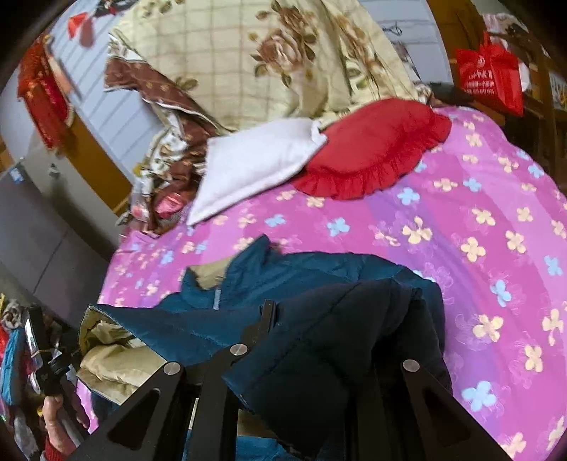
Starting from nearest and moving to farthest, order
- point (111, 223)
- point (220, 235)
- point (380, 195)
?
point (380, 195), point (220, 235), point (111, 223)

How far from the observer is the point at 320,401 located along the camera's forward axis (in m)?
0.06

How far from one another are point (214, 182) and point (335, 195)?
1.118ft

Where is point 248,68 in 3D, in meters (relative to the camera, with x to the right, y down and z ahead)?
(-0.127, -0.636, 0.552)

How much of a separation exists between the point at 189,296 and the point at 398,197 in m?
0.41

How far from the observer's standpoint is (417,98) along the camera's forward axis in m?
0.46

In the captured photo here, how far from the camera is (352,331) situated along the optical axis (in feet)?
0.24

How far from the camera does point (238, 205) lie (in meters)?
0.54

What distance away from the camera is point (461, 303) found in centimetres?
18.6

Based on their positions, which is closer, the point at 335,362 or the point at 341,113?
the point at 335,362

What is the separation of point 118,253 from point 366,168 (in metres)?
0.98

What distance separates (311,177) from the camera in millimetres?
437

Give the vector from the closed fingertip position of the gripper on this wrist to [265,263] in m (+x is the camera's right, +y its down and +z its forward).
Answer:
(-0.030, -0.019, 0.188)

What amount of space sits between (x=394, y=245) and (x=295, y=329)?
254 millimetres

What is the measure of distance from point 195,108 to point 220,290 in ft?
2.22

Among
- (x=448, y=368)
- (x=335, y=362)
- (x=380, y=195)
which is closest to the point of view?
(x=335, y=362)

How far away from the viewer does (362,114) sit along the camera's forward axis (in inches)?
16.06

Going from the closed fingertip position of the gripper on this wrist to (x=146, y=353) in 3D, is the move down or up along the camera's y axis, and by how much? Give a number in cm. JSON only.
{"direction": "down", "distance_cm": 6.9}

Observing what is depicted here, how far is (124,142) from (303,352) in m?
1.31

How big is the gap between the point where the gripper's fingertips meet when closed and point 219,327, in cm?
6.5

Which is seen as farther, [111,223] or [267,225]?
[111,223]

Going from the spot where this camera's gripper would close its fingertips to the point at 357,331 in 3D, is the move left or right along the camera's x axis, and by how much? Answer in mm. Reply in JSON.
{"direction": "right", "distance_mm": 25}

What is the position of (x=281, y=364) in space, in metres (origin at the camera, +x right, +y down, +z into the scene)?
(-0.001, 0.035, 0.062)

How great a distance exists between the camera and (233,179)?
52.2cm

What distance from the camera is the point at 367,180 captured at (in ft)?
1.17

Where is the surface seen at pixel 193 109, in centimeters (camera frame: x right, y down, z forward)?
(-32.8, -51.2, 61.2)

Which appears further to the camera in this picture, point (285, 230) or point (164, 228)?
point (164, 228)
